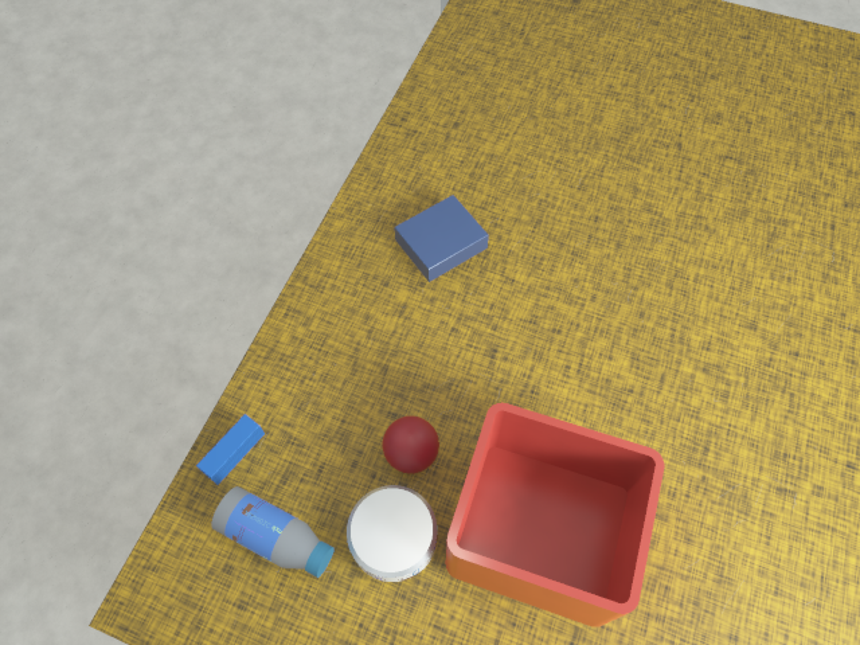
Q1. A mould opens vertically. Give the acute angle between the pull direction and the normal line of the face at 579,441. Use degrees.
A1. 89

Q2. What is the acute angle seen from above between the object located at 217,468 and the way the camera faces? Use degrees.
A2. 39

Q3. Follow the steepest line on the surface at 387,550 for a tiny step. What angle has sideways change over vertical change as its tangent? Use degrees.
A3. 90

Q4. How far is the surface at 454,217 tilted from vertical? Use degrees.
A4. 90

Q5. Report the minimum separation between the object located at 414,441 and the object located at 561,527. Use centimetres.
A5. 3.8

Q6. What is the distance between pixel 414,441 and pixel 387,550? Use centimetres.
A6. 10.2

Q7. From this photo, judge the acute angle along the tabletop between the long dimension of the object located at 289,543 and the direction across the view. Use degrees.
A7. 27

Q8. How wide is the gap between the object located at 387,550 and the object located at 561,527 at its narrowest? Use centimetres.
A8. 1.3

